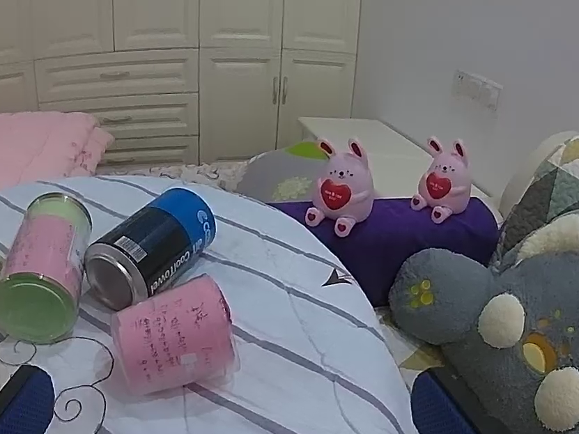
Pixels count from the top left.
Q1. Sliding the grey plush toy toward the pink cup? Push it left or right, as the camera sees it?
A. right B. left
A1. B

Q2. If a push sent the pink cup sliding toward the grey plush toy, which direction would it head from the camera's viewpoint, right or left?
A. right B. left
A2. A

